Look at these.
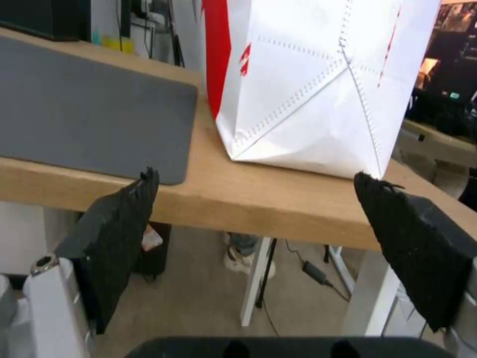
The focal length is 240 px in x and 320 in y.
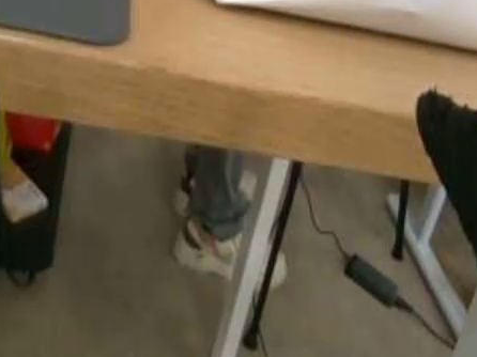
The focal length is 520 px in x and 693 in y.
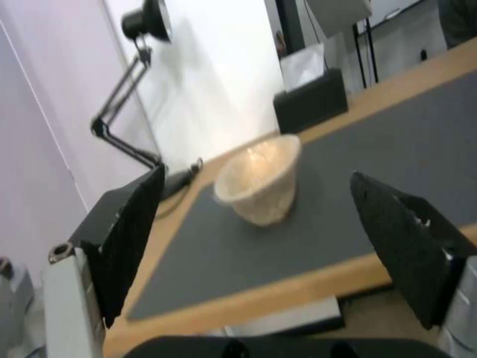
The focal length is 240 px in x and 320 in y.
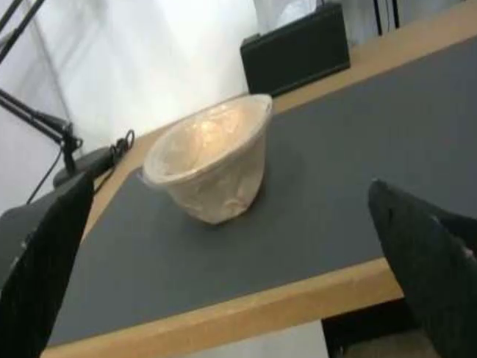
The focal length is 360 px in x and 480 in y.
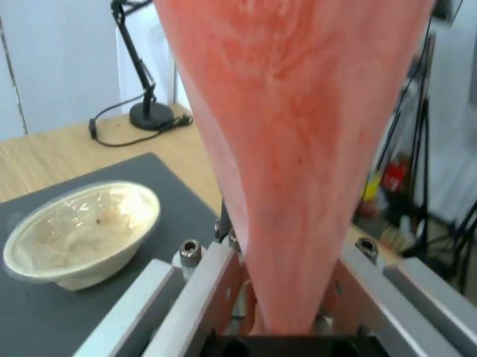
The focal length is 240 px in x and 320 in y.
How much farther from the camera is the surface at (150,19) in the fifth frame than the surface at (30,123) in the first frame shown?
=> 70.8 centimeters
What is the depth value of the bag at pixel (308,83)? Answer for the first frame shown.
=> 24.0 centimeters
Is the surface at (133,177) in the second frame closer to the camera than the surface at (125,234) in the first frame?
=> no
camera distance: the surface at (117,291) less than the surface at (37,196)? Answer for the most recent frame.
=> yes
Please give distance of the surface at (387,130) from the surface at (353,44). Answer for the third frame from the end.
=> 239.9 centimeters
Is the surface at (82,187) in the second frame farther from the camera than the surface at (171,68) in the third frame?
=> yes
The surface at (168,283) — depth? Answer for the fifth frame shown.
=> 7.9 centimeters
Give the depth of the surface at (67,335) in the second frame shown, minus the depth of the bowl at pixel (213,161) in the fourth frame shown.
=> 74.6 centimeters
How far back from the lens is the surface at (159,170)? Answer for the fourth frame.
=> 39.4 centimeters
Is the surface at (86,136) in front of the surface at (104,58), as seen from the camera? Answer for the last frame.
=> yes
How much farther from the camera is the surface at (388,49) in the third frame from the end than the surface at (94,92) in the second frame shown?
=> 230.5 centimeters
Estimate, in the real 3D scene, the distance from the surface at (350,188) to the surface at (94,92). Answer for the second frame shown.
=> 167.3 centimeters
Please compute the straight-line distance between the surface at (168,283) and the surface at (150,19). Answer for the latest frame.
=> 102.6 centimeters
